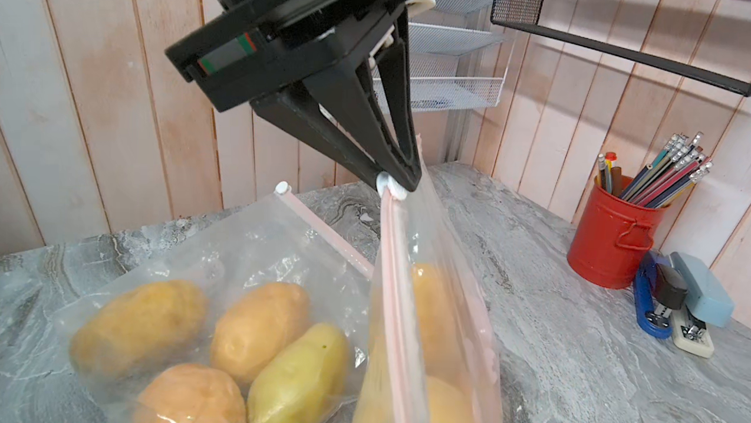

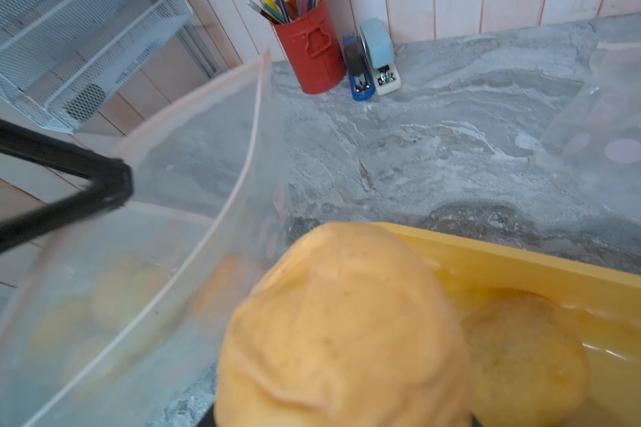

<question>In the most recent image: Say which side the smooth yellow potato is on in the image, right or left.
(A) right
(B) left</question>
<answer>A</answer>
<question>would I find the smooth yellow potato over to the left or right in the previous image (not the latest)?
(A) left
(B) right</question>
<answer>A</answer>
